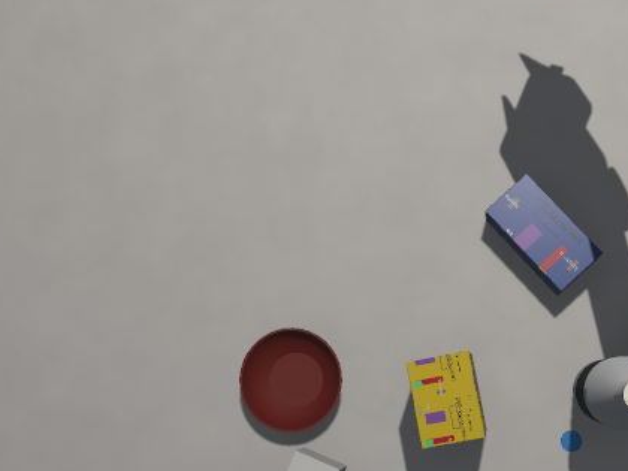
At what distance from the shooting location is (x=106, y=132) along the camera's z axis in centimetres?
134.4

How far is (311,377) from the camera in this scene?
49.02 inches

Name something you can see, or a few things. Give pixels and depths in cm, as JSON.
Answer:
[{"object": "box", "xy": [542, 234], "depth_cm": 115.2}, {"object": "bottle", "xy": [618, 392], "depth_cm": 93.0}]

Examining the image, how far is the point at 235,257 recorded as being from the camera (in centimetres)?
128.9

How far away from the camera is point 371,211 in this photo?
49.83 inches

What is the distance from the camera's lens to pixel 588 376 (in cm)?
103.5

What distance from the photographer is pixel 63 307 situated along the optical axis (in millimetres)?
1320

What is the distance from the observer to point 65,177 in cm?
134.5

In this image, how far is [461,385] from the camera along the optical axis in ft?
3.423
